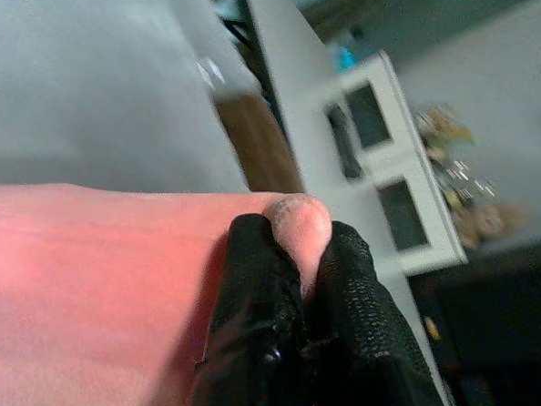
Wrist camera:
- point (294, 236) depth from viewpoint (centimetres): 7.2
- camera depth of point (267, 145) (centimetres): 53.2
- measured depth of point (220, 298) (centimetres): 6.4
- deeper of point (290, 128) and point (260, 140): point (290, 128)
- point (98, 341) distance from lens (centimetres): 8.6
- distance from point (98, 341) to point (220, 298) (centimetres): 4.2
- depth reading for point (235, 208) (centimetres): 10.3
